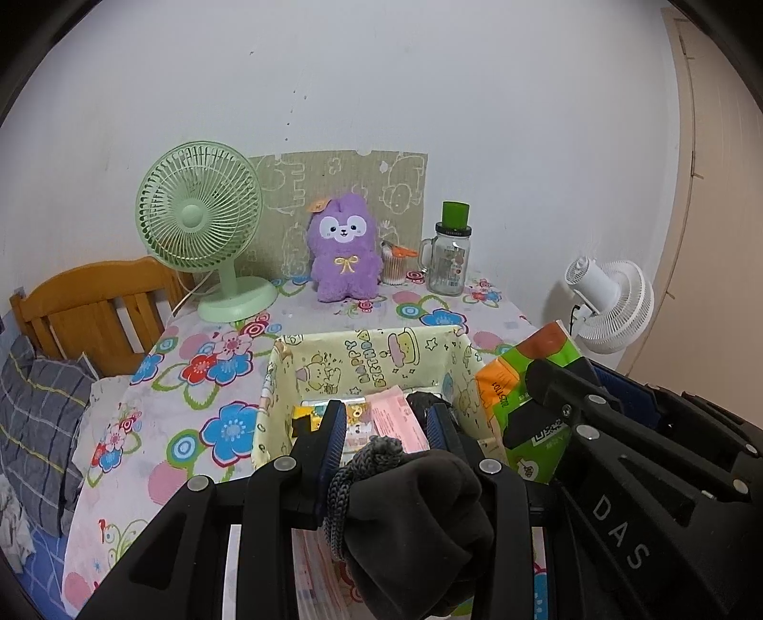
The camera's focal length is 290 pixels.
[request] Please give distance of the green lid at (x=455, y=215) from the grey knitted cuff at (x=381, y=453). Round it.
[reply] Approx. 52 cm
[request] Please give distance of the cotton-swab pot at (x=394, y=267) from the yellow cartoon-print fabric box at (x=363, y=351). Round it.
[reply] Approx. 34 cm
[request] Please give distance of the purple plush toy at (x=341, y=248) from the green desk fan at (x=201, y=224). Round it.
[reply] Approx. 26 cm
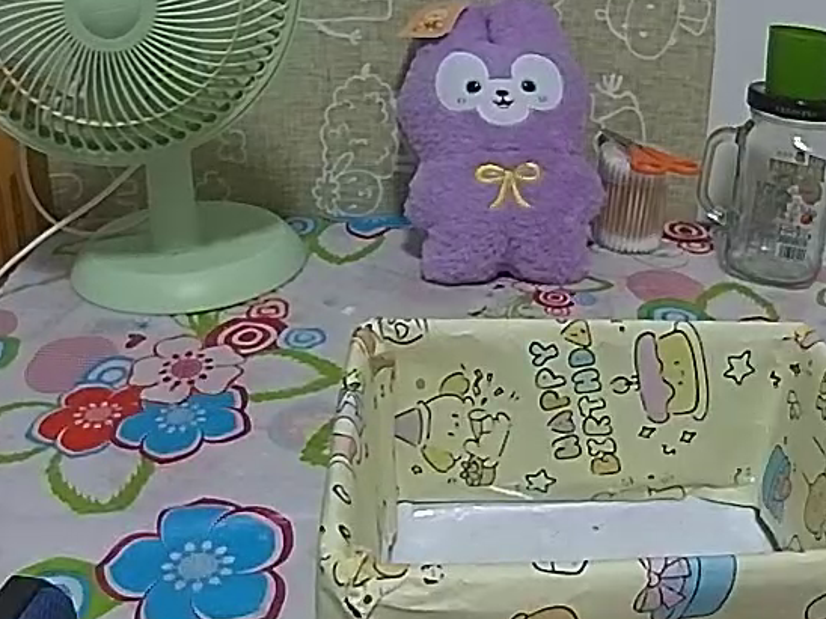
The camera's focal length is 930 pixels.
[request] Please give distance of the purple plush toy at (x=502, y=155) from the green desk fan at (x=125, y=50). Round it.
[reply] Approx. 26 cm
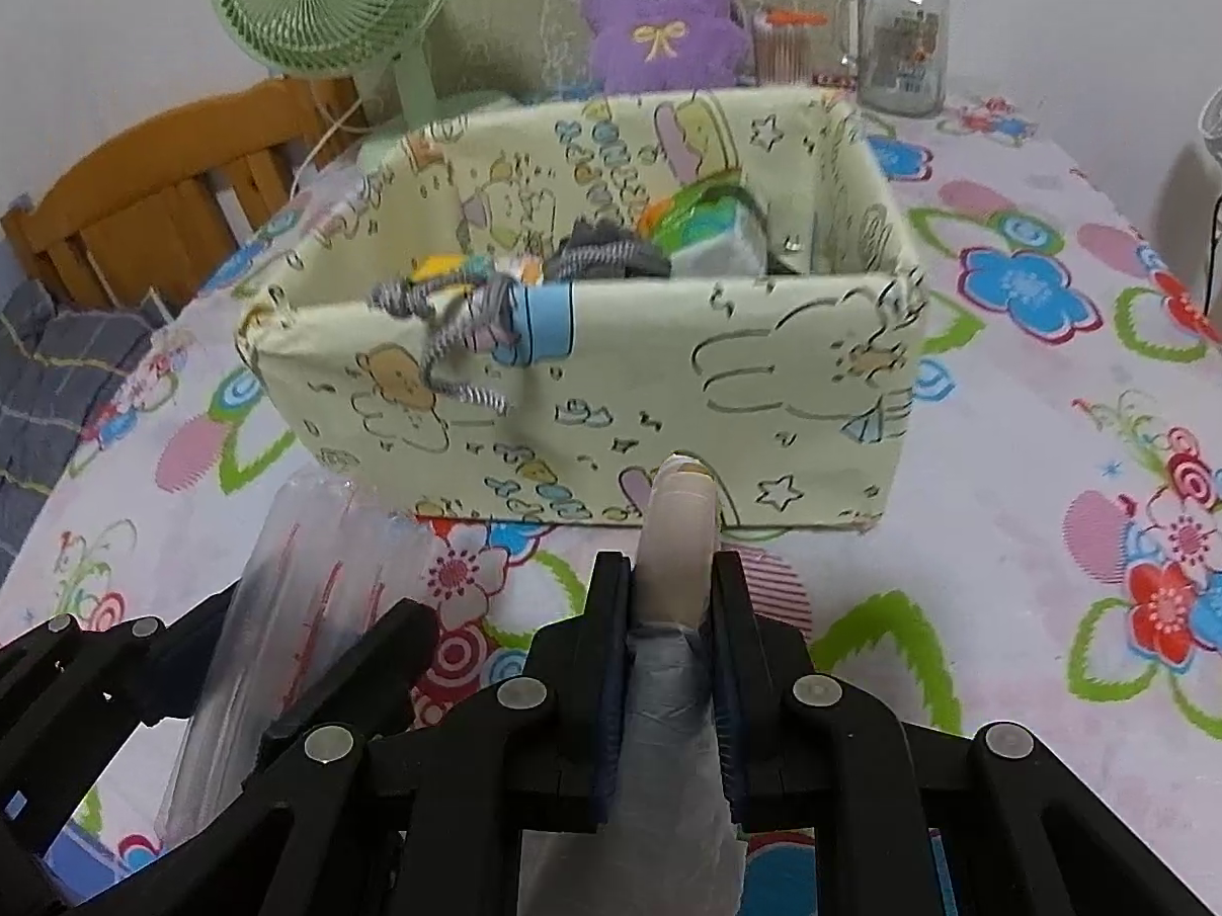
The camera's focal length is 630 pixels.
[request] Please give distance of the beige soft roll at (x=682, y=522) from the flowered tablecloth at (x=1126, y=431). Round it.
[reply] Approx. 21 cm
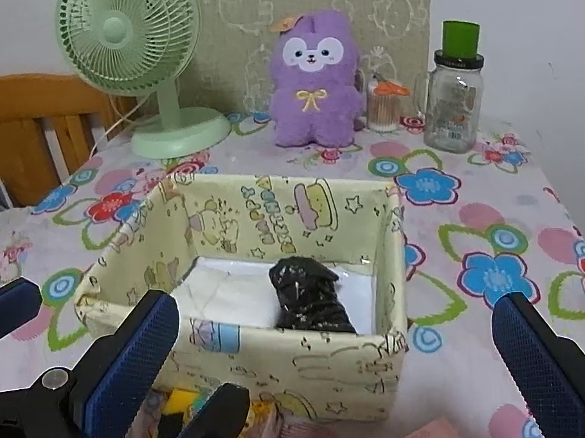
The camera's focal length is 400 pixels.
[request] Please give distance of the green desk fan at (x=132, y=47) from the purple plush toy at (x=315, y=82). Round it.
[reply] Approx. 26 cm
